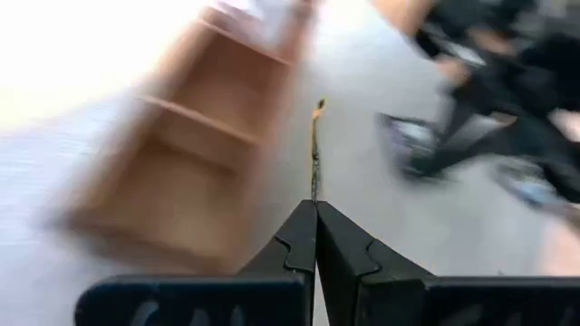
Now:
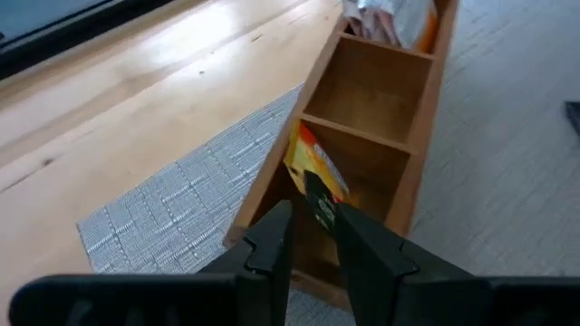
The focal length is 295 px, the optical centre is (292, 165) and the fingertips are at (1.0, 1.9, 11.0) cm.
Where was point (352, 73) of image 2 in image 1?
[222, 67]
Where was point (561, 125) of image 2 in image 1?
[372, 134]
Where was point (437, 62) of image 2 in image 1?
[292, 69]
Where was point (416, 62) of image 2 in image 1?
[274, 65]
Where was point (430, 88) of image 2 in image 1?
[284, 89]
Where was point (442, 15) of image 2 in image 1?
[300, 31]
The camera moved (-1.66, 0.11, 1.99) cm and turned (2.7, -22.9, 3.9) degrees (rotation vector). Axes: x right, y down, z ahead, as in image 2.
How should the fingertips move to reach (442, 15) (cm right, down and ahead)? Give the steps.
Match in image 1: (300, 31)
Lens distortion: small, but there's too little parallax to triangulate reliably
Depth by eye: about 21.7 cm
Right of the camera: about 11.2 cm
Down from the camera: about -11.2 cm
From the fingertips = (right, down, depth) - fingertips = (11.2, -11.2, 21.7) - (1.0, 1.9, 11.0) = (10.2, -13.1, 10.7) cm
Between the fingers? no
